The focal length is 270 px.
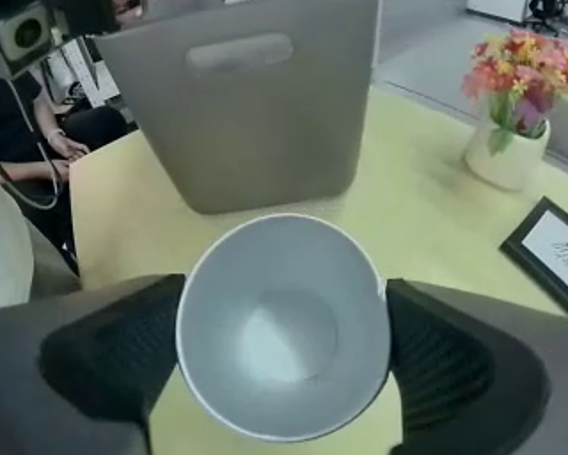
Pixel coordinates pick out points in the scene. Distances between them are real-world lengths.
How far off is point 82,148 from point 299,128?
40.30 inches

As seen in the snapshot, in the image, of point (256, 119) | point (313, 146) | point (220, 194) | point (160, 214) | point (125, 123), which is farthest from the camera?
point (125, 123)

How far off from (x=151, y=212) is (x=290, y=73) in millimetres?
283

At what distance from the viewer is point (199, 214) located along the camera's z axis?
35.4cm

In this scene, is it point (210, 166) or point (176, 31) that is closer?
point (176, 31)

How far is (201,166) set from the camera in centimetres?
26.6

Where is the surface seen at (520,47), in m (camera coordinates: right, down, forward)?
(0.292, -0.193, 0.205)

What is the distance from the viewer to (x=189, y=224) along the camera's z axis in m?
0.346

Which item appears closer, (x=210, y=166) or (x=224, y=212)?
(x=210, y=166)

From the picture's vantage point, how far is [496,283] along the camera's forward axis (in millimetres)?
250

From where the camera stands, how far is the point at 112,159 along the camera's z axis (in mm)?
450

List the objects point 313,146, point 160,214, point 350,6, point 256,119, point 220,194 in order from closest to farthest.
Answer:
point 350,6 → point 256,119 → point 313,146 → point 220,194 → point 160,214

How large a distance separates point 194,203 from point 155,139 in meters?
0.104

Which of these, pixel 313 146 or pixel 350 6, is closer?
pixel 350 6

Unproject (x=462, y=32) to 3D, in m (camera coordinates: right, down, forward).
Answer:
(2.792, -2.757, 2.845)

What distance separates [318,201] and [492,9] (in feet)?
20.010

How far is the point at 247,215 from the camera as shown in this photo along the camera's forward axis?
0.341 meters

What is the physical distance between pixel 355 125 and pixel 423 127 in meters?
0.246

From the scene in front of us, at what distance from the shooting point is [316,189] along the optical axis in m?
0.324

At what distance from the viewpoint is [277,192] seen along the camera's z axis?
319 millimetres

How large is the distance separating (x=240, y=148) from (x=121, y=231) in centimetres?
22.7

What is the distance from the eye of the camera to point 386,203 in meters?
0.328

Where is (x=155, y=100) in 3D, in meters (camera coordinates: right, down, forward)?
(-0.111, -0.102, 0.193)
